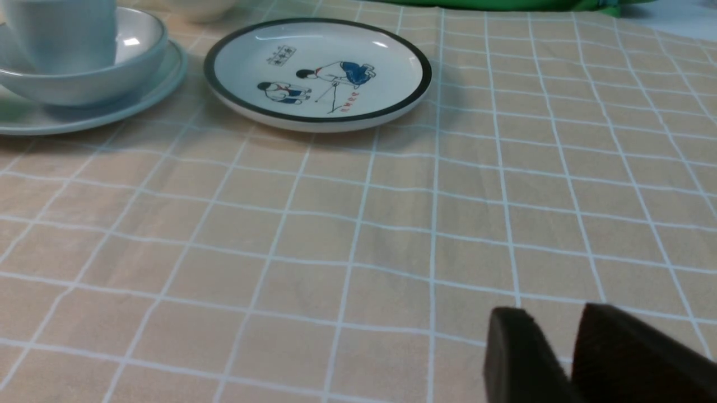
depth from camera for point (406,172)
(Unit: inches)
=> ~14.5 in.
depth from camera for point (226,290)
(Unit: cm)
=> ~27.8 cm.
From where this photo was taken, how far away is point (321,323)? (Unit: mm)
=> ~266 mm.
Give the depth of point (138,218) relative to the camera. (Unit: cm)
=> ~31.4 cm.
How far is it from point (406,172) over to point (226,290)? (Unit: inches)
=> ~6.1 in.
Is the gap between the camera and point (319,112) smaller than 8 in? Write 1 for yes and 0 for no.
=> 0
